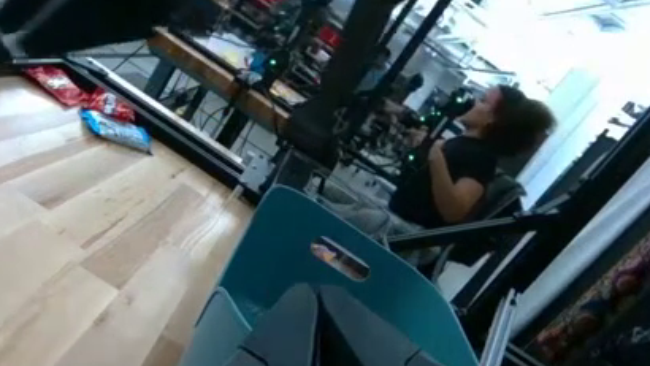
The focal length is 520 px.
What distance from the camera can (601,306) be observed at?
111.73 inches

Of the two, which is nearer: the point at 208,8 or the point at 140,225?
the point at 208,8

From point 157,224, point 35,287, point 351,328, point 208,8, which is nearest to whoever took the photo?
point 351,328

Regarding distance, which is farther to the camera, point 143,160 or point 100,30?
point 143,160

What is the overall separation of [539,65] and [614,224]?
205.1cm

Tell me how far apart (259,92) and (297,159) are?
3.978 feet

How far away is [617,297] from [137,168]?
114.02 inches

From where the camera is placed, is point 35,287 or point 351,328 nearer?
point 351,328

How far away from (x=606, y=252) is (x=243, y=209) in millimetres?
3406

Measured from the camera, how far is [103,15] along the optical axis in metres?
0.283

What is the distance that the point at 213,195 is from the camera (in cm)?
68.6

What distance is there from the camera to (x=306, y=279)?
18.88 inches

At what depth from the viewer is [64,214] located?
42.4 cm

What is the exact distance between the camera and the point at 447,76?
4817mm

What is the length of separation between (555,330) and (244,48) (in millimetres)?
2281

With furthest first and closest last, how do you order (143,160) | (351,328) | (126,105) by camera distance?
(126,105) > (143,160) > (351,328)

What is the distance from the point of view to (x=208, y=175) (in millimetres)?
748

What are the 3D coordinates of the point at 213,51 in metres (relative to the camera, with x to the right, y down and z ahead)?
(-0.432, -0.503, 1.974)

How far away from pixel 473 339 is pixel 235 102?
4.227ft

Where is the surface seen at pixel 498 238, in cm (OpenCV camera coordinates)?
(27.3, 8.9, 84.0)

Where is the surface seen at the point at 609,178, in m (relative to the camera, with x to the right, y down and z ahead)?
(0.393, -0.005, 0.756)

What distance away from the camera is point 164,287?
1.402 feet

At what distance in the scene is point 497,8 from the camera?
5007 mm
